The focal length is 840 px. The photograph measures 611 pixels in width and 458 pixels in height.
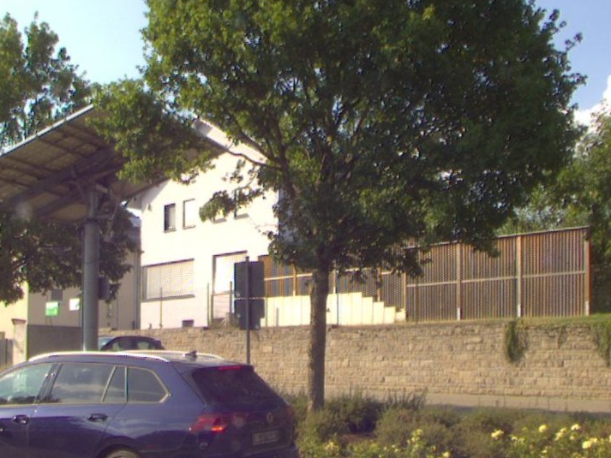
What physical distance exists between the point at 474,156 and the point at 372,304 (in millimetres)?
20669

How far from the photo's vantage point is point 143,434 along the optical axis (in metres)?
7.03

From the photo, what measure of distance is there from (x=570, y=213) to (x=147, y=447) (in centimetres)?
2341

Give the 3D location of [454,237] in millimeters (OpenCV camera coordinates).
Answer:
(1885, 125, 11185)

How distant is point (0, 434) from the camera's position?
7799 millimetres

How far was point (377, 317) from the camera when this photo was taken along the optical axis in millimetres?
30441

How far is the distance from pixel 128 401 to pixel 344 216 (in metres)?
4.68

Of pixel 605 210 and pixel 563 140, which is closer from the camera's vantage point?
pixel 563 140

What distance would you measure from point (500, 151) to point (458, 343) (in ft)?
54.0

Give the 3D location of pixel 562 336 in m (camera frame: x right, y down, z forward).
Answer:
(6.79, 2.82, 23.14)

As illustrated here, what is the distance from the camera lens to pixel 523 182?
36.7 ft

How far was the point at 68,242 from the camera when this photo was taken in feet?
60.2

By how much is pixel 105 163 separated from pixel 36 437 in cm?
805

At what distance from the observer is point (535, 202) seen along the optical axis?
1115 centimetres

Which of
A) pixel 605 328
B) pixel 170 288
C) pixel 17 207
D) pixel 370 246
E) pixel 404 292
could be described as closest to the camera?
pixel 370 246

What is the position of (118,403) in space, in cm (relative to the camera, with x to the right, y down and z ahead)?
(-168, 150, 735)

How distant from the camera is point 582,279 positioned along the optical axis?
25352mm

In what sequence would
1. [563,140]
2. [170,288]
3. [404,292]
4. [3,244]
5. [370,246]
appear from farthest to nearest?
[170,288]
[404,292]
[3,244]
[370,246]
[563,140]

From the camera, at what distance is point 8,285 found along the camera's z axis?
1745 cm

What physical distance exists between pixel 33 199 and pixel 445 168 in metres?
8.67

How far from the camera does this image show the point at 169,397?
7153 millimetres

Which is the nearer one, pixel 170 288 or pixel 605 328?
pixel 605 328

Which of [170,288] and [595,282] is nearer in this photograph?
[595,282]
